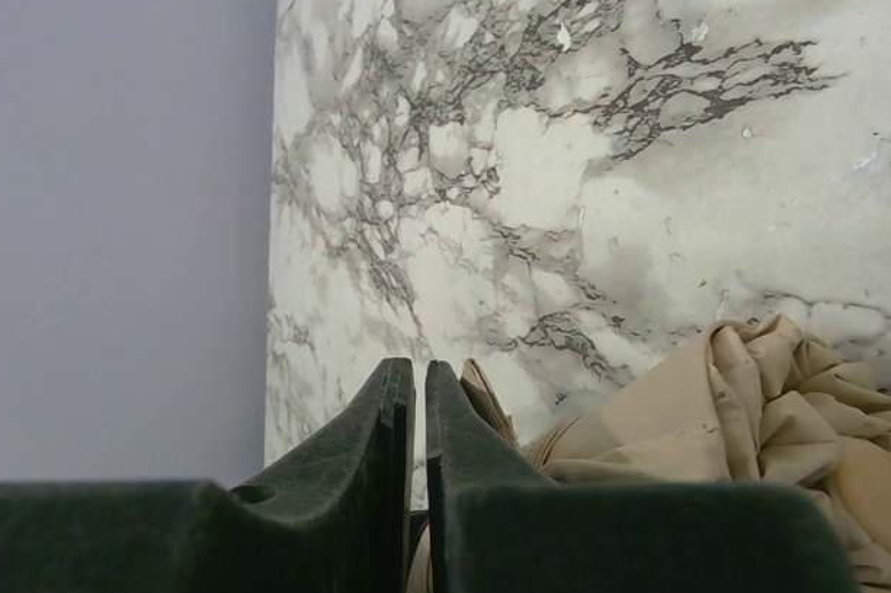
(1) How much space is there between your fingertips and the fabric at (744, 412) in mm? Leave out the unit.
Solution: 70
